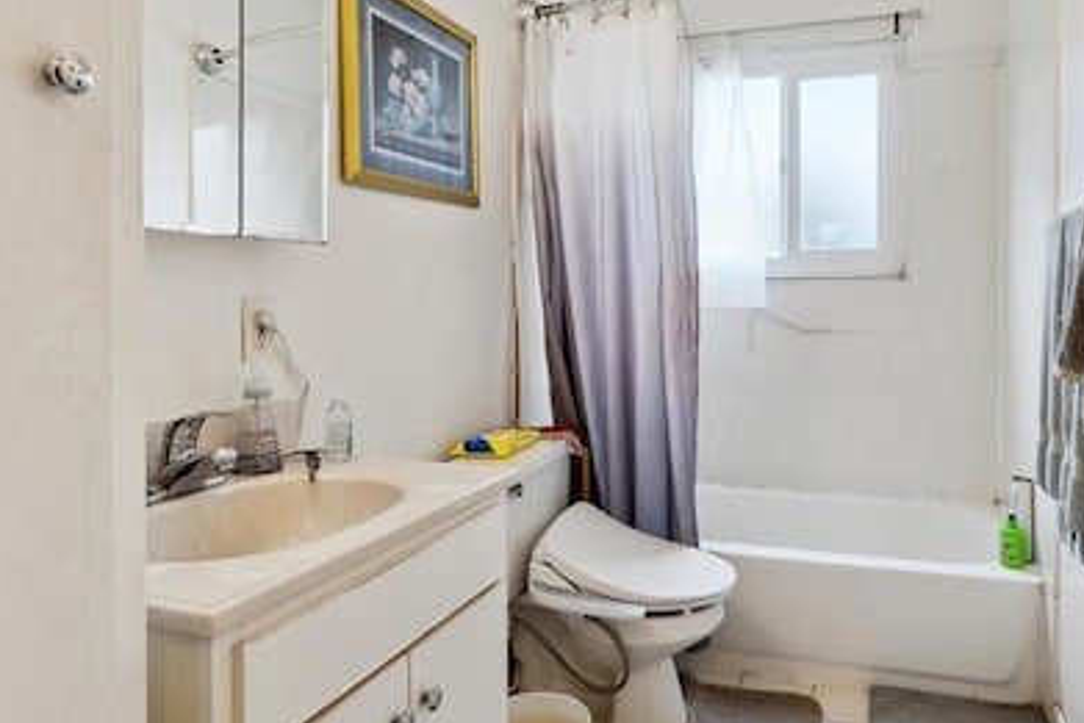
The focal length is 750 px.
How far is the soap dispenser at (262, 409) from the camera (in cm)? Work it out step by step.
Opposite edges: (256, 357), (261, 475)
True size: about 20.5 cm
Apparent size = sqrt((261 - 256)^2 + (475 - 357)^2) = 118 px
Distance from the camera = focal length * true size / apparent size = 750 * 20.5 / 118 = 130.3 cm
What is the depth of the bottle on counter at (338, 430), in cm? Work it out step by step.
Opposite edges: (338, 398), (338, 462)
True size: about 12.9 cm
Apparent size = 462 - 398 = 64 px
Distance from the camera = focal length * true size / apparent size = 750 * 12.9 / 64 = 151.2 cm
